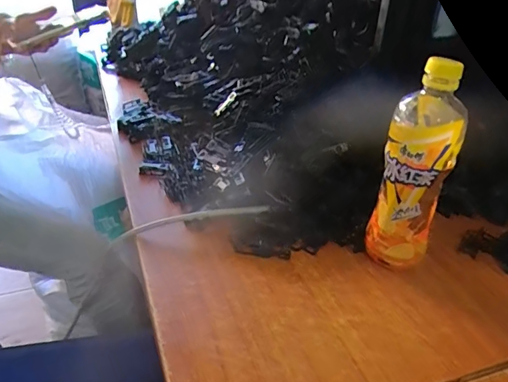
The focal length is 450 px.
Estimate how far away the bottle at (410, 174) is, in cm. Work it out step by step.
Opposite edges: (452, 59), (384, 263)
Actual size ~ 22.0 cm
Size in the image = sqrt((452 - 384)**2 + (263 - 59)**2) = 215 px
Depth = focal length * actual size / size in the image = 450 * 22.0 / 215 = 46.0 cm
